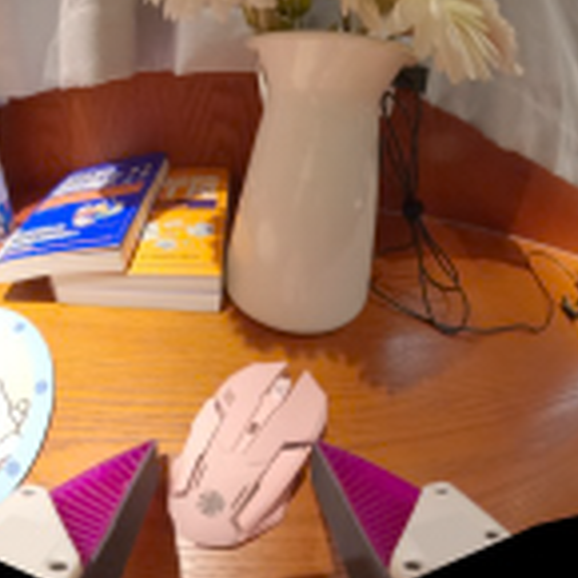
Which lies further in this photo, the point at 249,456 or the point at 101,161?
the point at 101,161

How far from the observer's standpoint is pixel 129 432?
19.2 centimetres

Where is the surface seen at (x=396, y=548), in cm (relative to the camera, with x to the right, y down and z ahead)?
(3.3, 6.8, 7.1)

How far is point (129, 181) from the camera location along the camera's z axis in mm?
333

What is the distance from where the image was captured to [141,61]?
0.296 m

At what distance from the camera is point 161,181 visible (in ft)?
1.192

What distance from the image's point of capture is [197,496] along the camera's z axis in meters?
0.150

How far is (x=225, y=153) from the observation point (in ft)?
1.341

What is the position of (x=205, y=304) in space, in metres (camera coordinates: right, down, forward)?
(-0.068, 0.013, 0.280)

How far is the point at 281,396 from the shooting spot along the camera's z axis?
0.634 feet

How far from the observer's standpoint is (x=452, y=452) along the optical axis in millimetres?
212

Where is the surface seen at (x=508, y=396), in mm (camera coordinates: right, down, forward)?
(204, 90, 256)

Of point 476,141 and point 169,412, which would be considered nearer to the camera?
point 169,412

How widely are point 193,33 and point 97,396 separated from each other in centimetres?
30.2

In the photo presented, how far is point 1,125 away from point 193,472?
0.489 m

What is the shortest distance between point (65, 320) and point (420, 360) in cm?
30.3

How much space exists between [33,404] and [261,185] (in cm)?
22.5

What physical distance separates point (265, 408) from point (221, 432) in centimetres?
2.8

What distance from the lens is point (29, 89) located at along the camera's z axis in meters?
0.261

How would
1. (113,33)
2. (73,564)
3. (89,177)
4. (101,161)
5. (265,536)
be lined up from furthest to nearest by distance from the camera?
(101,161), (89,177), (113,33), (265,536), (73,564)

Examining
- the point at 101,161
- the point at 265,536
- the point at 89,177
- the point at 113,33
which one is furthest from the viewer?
the point at 101,161

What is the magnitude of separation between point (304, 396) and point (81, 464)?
0.477 feet

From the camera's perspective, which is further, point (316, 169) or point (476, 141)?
point (476, 141)
